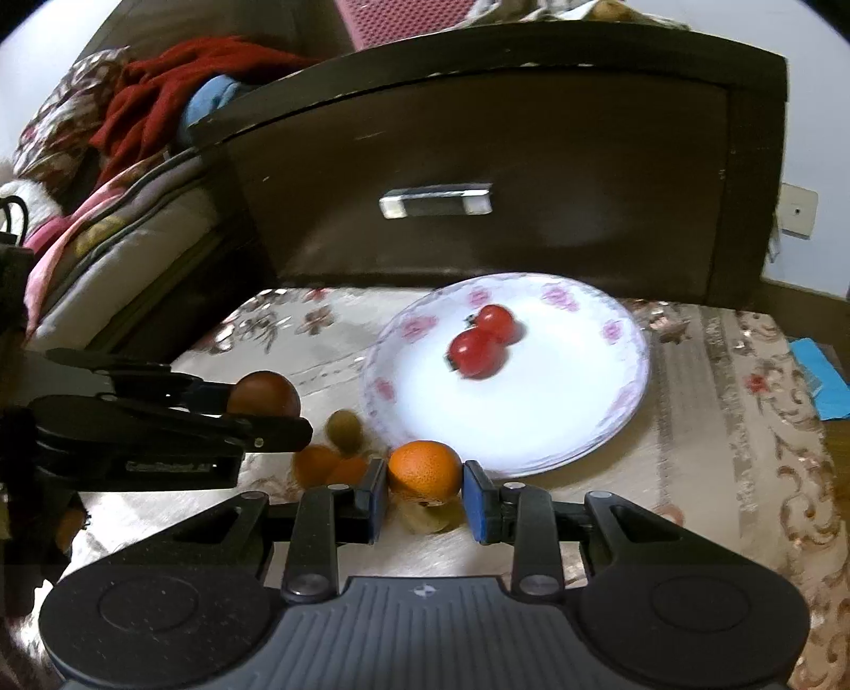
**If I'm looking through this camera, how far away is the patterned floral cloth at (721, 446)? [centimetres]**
approximately 18.6 cm

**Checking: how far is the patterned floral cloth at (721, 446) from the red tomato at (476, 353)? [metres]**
approximately 0.170 m

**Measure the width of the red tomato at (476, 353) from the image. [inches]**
approximately 1.3 in

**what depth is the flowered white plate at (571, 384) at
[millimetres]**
approximately 240 mm

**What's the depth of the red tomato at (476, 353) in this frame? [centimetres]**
approximately 25.6 cm

